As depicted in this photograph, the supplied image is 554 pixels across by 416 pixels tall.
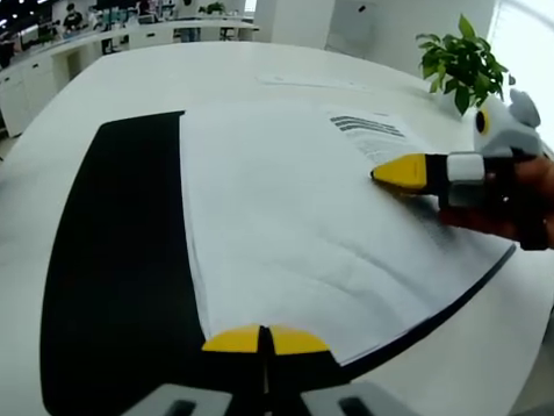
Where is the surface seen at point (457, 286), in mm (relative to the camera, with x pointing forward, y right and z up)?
(149, 145, -61)

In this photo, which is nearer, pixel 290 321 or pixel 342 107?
pixel 290 321

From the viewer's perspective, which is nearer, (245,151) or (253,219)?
(253,219)

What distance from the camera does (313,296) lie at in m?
0.136

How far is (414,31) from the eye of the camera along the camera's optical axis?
1.859 metres

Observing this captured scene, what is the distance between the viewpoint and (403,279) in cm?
15.1

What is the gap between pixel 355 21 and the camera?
7.970ft

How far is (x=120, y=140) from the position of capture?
22.6 cm

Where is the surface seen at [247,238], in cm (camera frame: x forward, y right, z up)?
(16.0, -1.9, -2.0)

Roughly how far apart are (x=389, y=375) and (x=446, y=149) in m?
0.421

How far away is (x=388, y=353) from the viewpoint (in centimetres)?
11.9

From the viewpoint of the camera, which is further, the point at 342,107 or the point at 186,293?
the point at 342,107

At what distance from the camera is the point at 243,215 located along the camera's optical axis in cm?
17.4

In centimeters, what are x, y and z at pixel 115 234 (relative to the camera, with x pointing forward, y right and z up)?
(14.5, -11.4, -1.8)

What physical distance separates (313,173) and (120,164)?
0.603ft

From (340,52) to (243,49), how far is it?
2.972m

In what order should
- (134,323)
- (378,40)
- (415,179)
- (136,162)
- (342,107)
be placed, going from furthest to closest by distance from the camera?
(378,40), (342,107), (136,162), (415,179), (134,323)

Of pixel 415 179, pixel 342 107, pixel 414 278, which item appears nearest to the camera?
pixel 414 278

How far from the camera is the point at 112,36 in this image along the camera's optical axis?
1406mm

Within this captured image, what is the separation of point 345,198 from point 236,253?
0.105 metres

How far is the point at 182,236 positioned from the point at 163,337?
7.0 cm

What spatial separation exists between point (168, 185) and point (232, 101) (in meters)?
0.195

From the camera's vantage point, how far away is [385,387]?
0.339 ft
